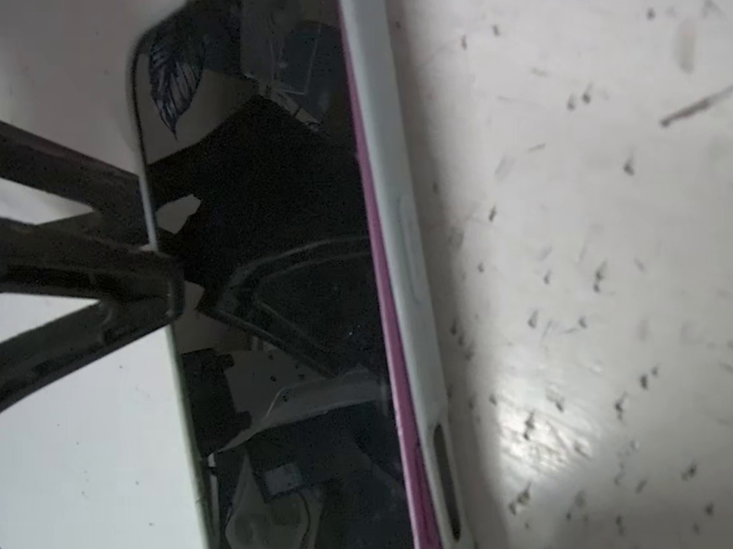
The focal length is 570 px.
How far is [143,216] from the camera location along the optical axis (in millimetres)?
152

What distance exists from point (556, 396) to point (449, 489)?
0.025 metres

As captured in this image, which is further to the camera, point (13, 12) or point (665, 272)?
point (13, 12)

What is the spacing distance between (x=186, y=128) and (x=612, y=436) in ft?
0.344

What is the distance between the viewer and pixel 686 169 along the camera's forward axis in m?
0.078

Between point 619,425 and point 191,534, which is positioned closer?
point 619,425

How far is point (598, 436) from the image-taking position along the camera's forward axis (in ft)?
0.297

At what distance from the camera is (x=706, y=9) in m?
0.075

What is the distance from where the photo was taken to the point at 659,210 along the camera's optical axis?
81 mm

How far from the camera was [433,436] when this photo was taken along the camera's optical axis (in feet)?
0.321

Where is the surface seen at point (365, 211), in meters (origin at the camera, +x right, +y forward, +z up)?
(0.001, 0.101, 0.010)

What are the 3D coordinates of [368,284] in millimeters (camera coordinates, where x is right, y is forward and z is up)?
(1, 102, -2)

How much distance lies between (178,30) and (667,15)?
0.314 ft

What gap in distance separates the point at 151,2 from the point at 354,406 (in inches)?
4.16

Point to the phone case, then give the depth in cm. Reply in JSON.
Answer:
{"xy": [409, 242], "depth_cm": 9.9}

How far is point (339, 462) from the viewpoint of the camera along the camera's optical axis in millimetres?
110

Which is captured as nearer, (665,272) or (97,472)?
(665,272)

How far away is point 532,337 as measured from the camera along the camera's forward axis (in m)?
0.096
